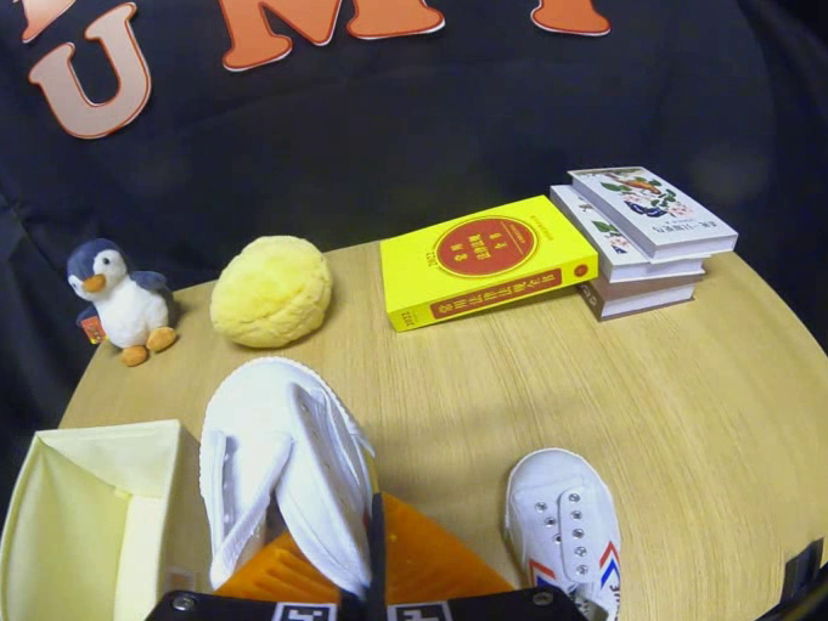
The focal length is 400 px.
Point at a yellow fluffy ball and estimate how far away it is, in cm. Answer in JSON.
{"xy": [272, 291], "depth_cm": 44.7}
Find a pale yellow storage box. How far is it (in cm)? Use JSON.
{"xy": [88, 532], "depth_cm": 27.3}
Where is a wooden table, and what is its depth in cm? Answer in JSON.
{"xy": [665, 429], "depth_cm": 28.9}
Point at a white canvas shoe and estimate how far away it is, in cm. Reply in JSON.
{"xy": [283, 466], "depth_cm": 11.6}
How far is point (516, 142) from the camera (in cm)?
54.6
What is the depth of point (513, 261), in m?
0.431
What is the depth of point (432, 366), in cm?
42.6
